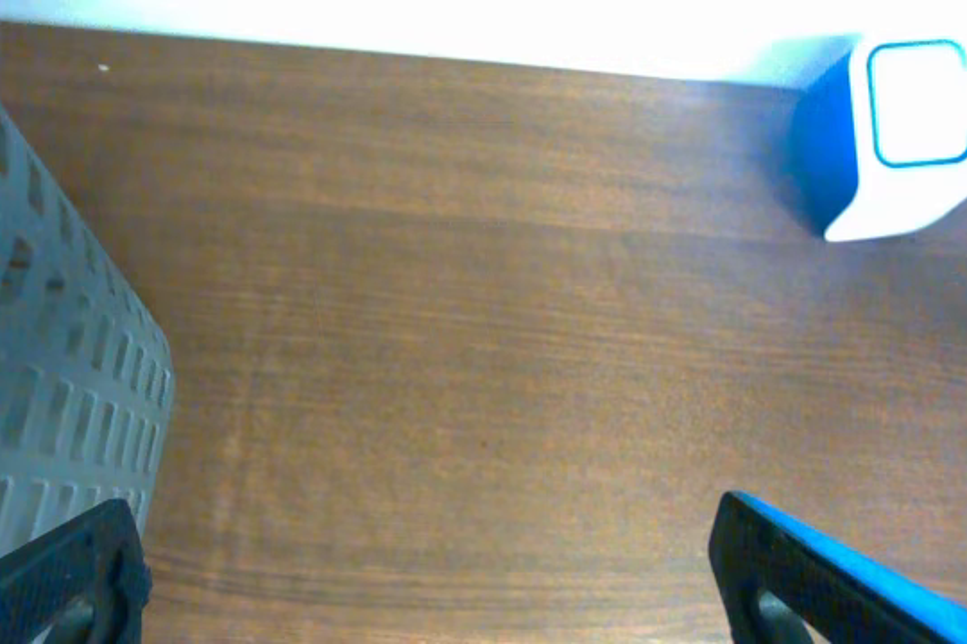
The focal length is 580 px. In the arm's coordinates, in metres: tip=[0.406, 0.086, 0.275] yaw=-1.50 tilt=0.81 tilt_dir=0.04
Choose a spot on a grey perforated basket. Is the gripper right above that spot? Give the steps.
Grey perforated basket: pixel (17, 390)
Where the gripper would land: (412, 536)
Error right in the image: about -0.135 m
Error up in the image: about 0.044 m
Image right, in the arm's axes = (cos(yaw), sin(yaw)) = (cos(-1.50), sin(-1.50)) = (0.071, -0.997)
Image up, in the arm's axes = (-sin(yaw), cos(yaw)) = (0.997, 0.071)
Move = error right * image right + error up * image up = -0.135 * (0.071, -0.997) + 0.044 * (0.997, 0.071) = (0.034, 0.138) m
Target = tip + move = (0.406, 0.086) + (0.034, 0.138) = (0.440, 0.224) m
Distance to move = sqrt(0.034^2 + 0.138^2) = 0.142 m
Lined up (within 0.02 m)? 0.142 >= 0.02, so no
